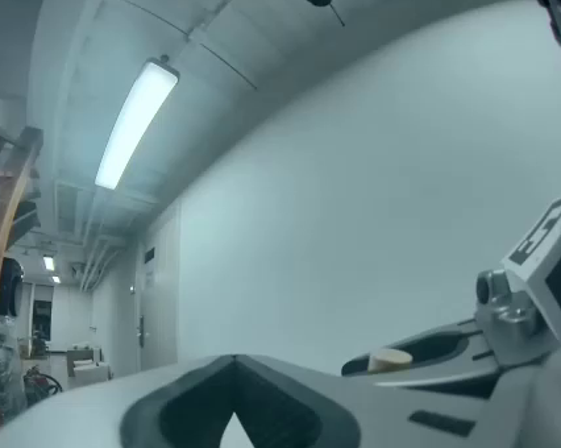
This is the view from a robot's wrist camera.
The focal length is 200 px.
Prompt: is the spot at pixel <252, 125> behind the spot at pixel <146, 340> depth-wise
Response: No.

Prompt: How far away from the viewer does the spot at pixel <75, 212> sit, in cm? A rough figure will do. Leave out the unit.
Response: 146

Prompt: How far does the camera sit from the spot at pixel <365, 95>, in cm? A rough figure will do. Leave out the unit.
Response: 79

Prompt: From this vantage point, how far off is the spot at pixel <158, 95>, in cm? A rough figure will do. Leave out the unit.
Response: 84

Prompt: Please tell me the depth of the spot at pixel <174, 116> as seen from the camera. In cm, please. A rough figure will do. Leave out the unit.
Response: 127

